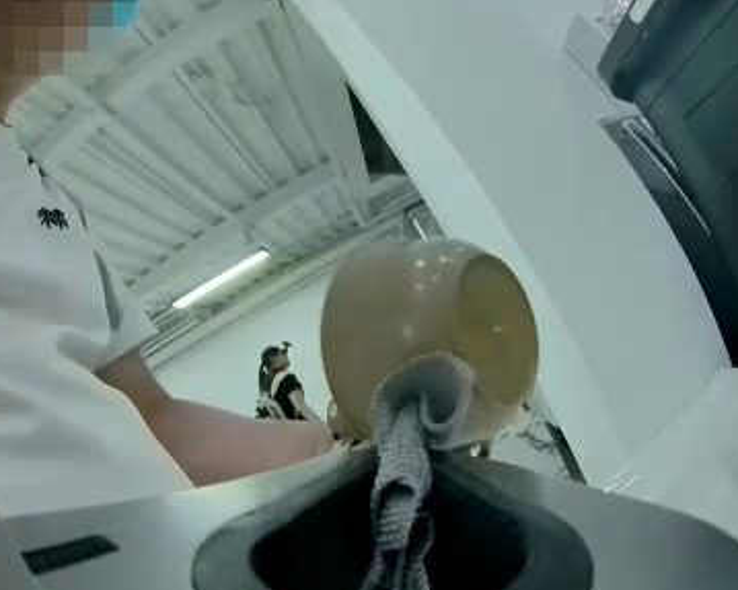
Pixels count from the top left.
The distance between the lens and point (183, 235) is 9 ft.
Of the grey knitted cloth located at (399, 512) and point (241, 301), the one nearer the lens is the grey knitted cloth located at (399, 512).
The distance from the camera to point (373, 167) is 9 ft.
